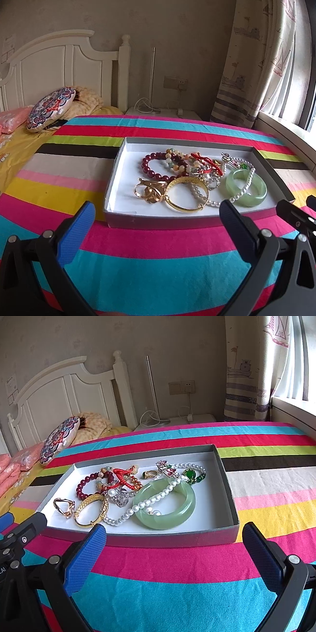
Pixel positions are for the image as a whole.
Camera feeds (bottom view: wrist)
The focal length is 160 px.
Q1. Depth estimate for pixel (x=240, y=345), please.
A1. 52.4 centimeters.

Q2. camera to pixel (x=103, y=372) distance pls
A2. 94.0 centimeters.

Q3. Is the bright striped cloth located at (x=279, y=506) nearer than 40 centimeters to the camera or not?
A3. Yes.

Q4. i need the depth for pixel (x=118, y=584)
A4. 13.6 centimeters.

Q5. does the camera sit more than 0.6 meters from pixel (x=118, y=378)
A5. Yes.

